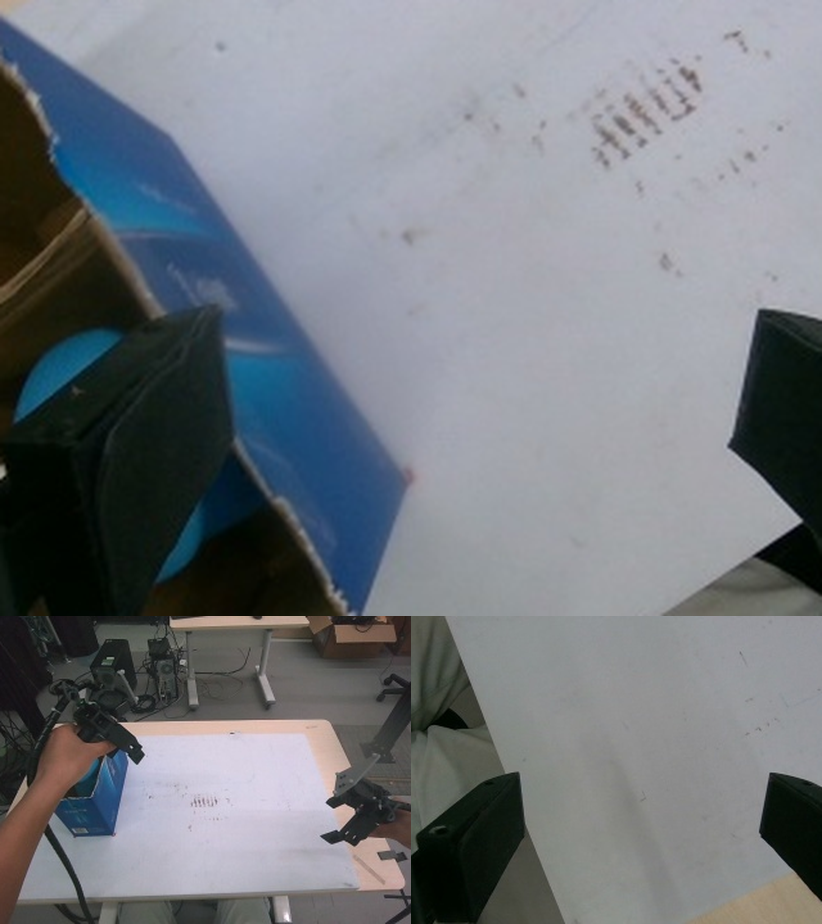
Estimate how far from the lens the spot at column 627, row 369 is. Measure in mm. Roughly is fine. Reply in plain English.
The distance from the camera to the spot at column 627, row 369 comes out to 333 millimeters.
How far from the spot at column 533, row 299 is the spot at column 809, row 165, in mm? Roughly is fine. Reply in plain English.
A straight line from the spot at column 809, row 165 to the spot at column 533, row 299 would be 169 millimeters long.
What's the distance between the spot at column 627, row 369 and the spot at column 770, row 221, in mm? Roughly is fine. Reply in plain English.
The spot at column 770, row 221 lies at a distance from the spot at column 627, row 369 of about 113 millimeters.
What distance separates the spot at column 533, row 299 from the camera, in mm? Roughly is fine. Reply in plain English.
The distance from the camera to the spot at column 533, row 299 comes out to 337 millimeters.
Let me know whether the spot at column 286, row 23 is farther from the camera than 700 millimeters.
no
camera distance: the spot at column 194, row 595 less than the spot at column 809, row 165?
yes
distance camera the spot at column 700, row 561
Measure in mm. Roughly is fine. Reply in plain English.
The estimated depth of the spot at column 700, row 561 from the camera is 330 millimeters.
